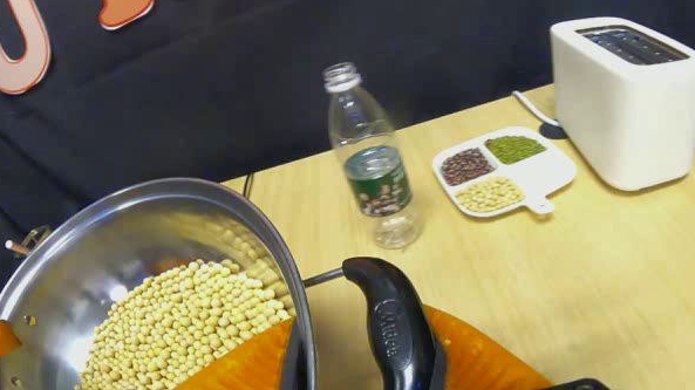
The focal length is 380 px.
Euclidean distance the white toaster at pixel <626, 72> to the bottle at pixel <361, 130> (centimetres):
27.2
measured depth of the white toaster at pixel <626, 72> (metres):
0.287
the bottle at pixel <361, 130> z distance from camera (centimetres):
34.2
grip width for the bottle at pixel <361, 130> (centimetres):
5.5
